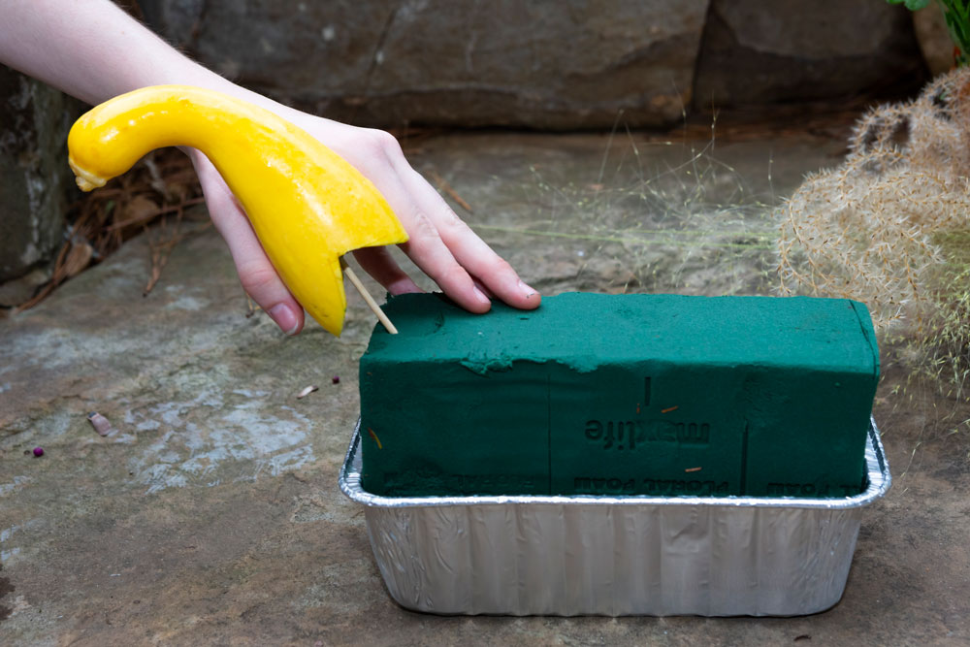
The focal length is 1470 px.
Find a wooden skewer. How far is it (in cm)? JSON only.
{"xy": [368, 298], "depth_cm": 64.5}
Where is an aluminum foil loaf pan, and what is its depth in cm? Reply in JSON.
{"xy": [615, 549], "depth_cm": 63.5}
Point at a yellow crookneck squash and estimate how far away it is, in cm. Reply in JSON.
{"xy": [257, 176], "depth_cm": 63.3}
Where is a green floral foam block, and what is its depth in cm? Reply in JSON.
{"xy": [620, 398], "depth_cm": 61.7}
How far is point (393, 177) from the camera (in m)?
0.67
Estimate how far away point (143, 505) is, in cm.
75.7
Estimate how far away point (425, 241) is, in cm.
65.8
